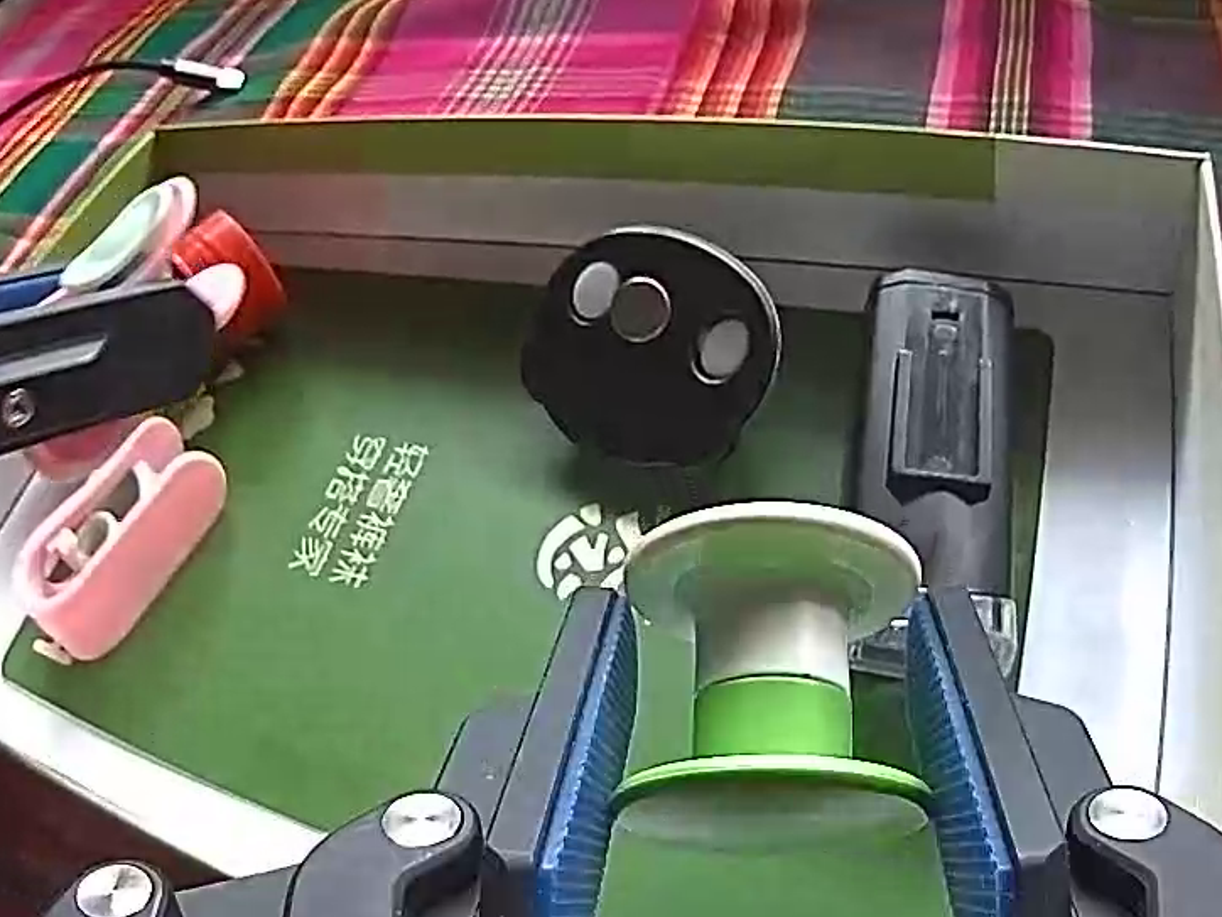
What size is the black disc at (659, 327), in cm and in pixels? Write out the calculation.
True size ≈ 4.1 cm
Edges: (613, 458), (692, 237)
Size in pixels = sqrt((692 - 613)^2 + (458 - 237)^2) = 235 px
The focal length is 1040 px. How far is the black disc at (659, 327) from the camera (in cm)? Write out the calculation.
Depth = focal length * true size / size in pixels = 1040 * 4.1 / 235 = 18.1 cm
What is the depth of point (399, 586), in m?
0.17
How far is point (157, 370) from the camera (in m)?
0.14
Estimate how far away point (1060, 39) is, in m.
0.25
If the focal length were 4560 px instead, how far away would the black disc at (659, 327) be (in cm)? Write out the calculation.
Depth = focal length * true size / size in pixels = 4560 * 4.1 / 235 = 79.6 cm
